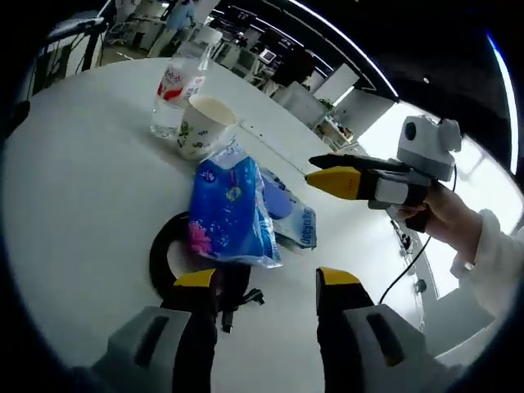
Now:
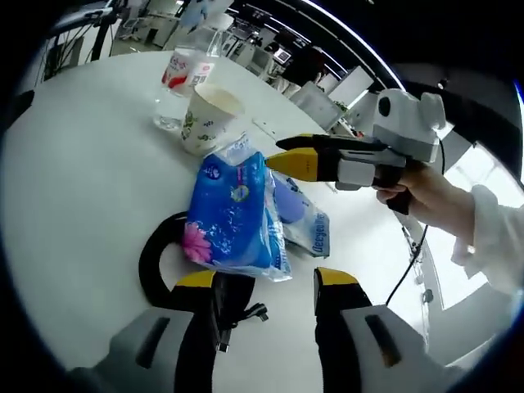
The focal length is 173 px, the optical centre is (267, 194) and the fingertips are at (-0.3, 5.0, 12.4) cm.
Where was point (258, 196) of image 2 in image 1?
[250, 196]
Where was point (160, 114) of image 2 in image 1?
[155, 123]
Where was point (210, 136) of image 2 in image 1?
[204, 143]
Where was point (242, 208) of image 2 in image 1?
[236, 206]
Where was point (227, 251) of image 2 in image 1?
[226, 244]
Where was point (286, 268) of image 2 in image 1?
[277, 257]
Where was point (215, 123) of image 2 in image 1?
[210, 132]
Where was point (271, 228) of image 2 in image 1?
[262, 223]
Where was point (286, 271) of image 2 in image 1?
[277, 259]
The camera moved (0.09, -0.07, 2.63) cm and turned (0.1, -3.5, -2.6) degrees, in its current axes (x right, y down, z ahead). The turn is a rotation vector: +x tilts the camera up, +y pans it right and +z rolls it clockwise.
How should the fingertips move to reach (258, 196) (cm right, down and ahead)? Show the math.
Match in image 1: (250, 196)
Lens distortion: small
Without the rotation = (250, 196) rotated by (-0.1, 3.5, 2.6) degrees = (261, 196)
Shift in x = 261 - 258 = 3 px, too small to triangulate
Estimated depth ≈ 17.0 cm
Right of the camera = (x - centre x) * depth / focal length = (258 - 267) * 17.0 / 173 = -0.9 cm
Down from the camera = (y - centre y) * depth / focal length = (196 - 194) * 17.0 / 173 = 0.2 cm
From the fingertips = (right, down, depth) - fingertips = (-0.9, 0.2, 17.0) - (-0.3, 5.0, 12.4) = (-0.6, -4.8, 4.6) cm
Between the fingers? no
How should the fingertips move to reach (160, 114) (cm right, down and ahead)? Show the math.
Match in image 1: (155, 123)
Lens distortion: large, but it mostly cancels out here
Without the rotation = (155, 123) rotated by (-0.1, 3.5, 2.6) degrees = (173, 121)
Shift in x = 173 - 160 = 13 px
Pixels from centre = 173 - 267 = -94 px
Depth = (focal length * move right - pixels from centre * move ahead) / shift = (173 * 0.09 - (-94) * 2.63) / 13 = (15.57 - (-247.22)) / 13 = 262.79 / 13 = 20.2 cm
Right of the camera ≈ -16.1 cm
Down from the camera ≈ -12.0 cm
From the fingertips = (right, down, depth) - fingertips = (-16.1, -12.0, 20.2) - (-0.3, 5.0, 12.4) = (-15.8, -17.0, 7.8) cm
Between the fingers? no
